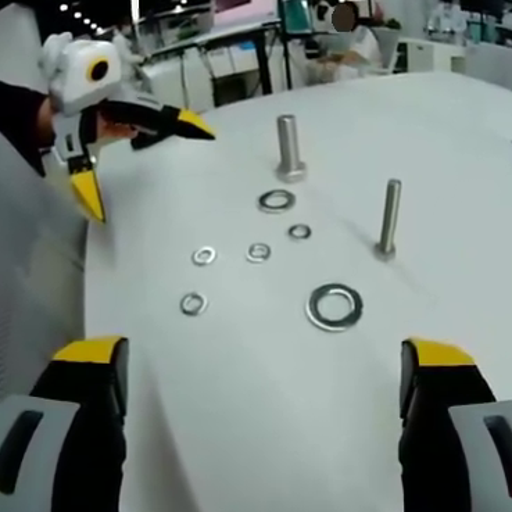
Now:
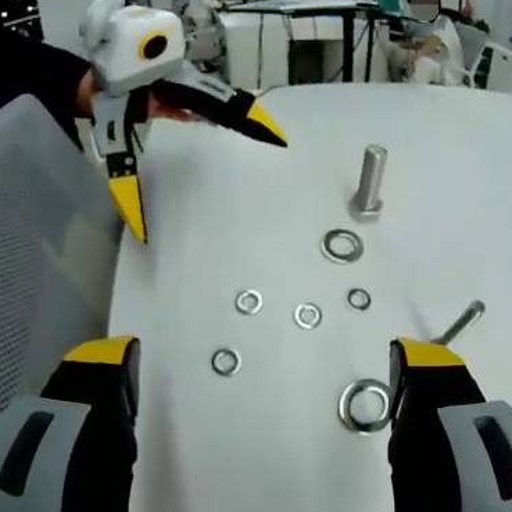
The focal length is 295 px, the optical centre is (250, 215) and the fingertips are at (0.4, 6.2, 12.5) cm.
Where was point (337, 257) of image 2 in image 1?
[274, 208]
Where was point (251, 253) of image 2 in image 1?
[199, 222]
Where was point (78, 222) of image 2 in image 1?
[42, 247]
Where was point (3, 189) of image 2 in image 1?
out of view
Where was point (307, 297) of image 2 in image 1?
[254, 240]
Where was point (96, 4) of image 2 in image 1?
[49, 41]
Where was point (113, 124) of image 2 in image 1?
[70, 136]
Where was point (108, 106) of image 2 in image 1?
[65, 123]
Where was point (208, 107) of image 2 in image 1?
[146, 118]
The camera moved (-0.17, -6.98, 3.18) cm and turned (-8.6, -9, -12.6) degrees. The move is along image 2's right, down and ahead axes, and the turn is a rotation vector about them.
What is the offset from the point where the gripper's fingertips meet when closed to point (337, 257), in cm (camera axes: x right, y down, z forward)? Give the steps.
In image 1: (274, 208)
Lens distortion: small
With the camera's turn undone = (274, 208) rotated by (8.6, 9, 12.6) degrees = (328, 174)
Parallax in y = 174 - 257 = -83 px
Pixels from centre = 174 - 215 = -41 px
Depth = (focal length * move down - pixels from centre * move ahead) / parallax = (295 * (-6.98) - (-41) * 3.18) / (-83) = (-2059.1 - (-130.38)) / (-83) = -1928.72 / (-83) = 23.2 cm
Right of the camera ≈ 7.1 cm
Down from the camera ≈ 3.5 cm
Offset = (right, down, depth) - fingertips = (7.1, 3.5, 23.2) - (0.4, 6.2, 12.5) = (6.7, -2.7, 10.7) cm
Between the fingers? no
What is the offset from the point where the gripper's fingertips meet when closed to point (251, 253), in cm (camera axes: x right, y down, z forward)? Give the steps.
In image 1: (199, 222)
Lens distortion: small
With the camera's turn undone = (199, 222) rotated by (8.6, 9, 12.6) degrees = (250, 172)
Parallax in y = 172 - 253 = -81 px
Pixels from centre = 172 - 215 = -43 px
Depth = (focal length * move down - pixels from centre * move ahead) / parallax = (295 * (-6.98) - (-43) * 3.18) / (-81) = (-2059.1 - (-136.74)) / (-81) = -1922.36 / (-81) = 23.7 cm
Right of the camera = (x - centre x) * depth / focal length = (251 - 250) * 23.7 / 295 = 0.1 cm
Down from the camera = (y - centre y) * depth / focal length = (253 - 215) * 23.7 / 295 = 3.1 cm
Offset = (right, down, depth) - fingertips = (0.1, 3.1, 23.7) - (0.4, 6.2, 12.5) = (-0.3, -3.1, 11.2) cm
Between the fingers? no
